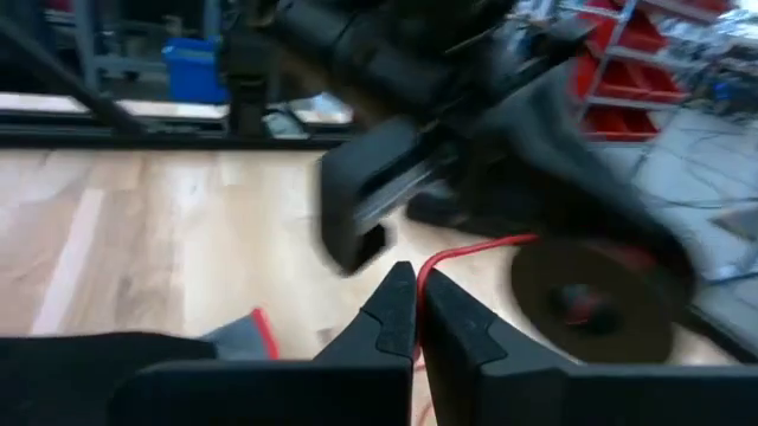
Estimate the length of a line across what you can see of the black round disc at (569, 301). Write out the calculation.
Physical span ≈ 5.6 cm
Opposite edges: (516, 301), (665, 301)
Apparent span = 665 - 516 = 149 px
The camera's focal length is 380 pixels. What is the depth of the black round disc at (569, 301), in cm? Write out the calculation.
Distance = focal length × physical span / apparent span = 380 × 5.6 / 149 = 14.3 cm
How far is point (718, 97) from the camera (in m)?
4.175
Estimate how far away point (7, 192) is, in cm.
35.5
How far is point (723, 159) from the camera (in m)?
3.878
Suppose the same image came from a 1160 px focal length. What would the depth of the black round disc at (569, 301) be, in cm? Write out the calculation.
Distance = focal length × physical span / apparent span = 1160 × 5.6 / 149 = 43.6 cm
